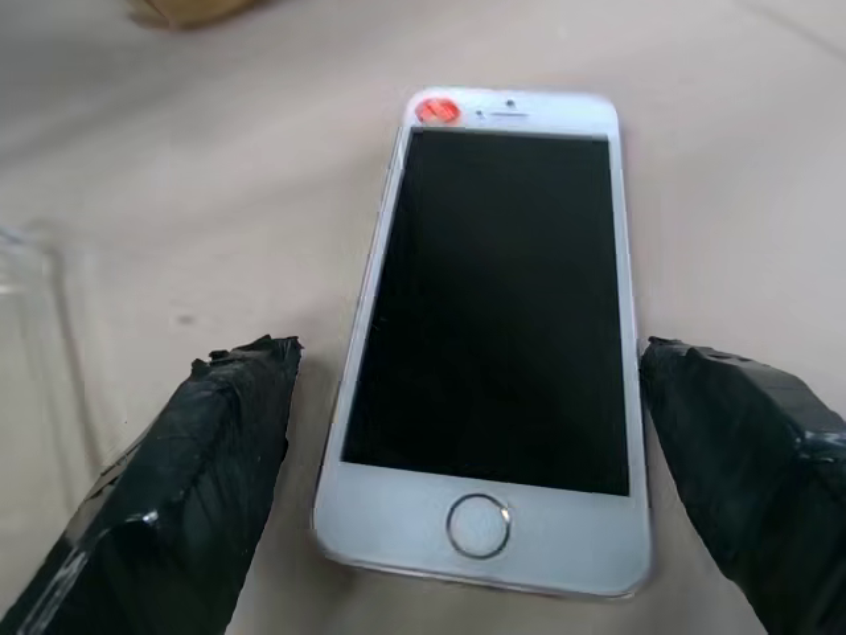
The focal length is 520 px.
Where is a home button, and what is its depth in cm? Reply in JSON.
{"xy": [477, 519], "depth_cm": 8.7}
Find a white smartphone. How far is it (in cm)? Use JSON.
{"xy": [483, 459], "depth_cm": 9.2}
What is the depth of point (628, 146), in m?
0.13
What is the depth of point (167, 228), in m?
0.13
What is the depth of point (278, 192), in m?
0.13
